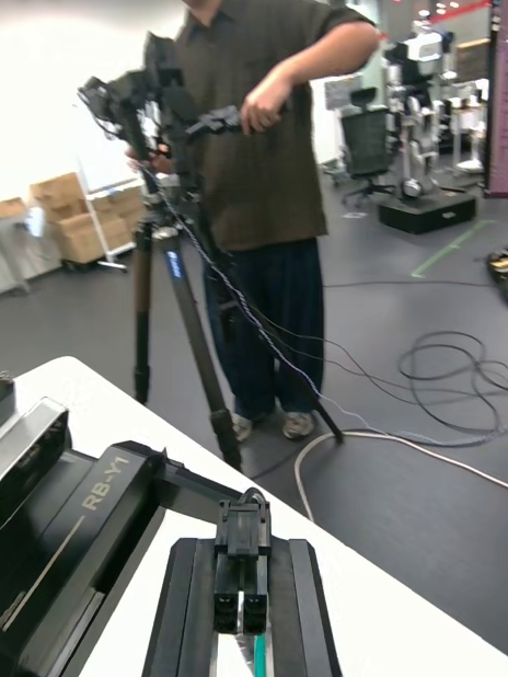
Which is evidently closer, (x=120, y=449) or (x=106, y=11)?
(x=120, y=449)

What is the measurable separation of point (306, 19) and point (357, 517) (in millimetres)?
1418

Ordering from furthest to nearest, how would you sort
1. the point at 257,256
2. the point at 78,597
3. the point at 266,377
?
1. the point at 266,377
2. the point at 257,256
3. the point at 78,597

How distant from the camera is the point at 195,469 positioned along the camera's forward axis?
2.141ft

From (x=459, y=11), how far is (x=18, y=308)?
538.1 cm

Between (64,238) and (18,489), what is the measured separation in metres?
5.153

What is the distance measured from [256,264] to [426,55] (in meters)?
3.334

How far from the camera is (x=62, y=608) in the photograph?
16.3 centimetres

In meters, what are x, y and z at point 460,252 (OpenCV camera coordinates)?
(1.540, -0.643, 3.226)

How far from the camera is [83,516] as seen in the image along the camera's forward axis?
18.3cm

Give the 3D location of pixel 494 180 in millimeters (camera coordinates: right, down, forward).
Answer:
(838, -553, 1504)

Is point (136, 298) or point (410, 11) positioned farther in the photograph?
point (410, 11)

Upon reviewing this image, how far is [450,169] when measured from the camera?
4.621 m

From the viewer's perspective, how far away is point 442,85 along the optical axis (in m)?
4.022

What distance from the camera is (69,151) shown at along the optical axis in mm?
4797

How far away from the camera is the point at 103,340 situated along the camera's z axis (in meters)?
3.142

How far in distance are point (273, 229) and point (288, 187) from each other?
12.7cm

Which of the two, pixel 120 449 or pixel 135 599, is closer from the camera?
pixel 120 449

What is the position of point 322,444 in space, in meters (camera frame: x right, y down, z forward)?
(0.278, 0.431, 1.756)

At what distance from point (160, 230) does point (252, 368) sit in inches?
34.50

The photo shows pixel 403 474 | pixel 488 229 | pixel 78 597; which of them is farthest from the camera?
pixel 488 229

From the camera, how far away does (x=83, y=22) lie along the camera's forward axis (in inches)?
184.27

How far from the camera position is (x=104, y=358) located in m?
2.859
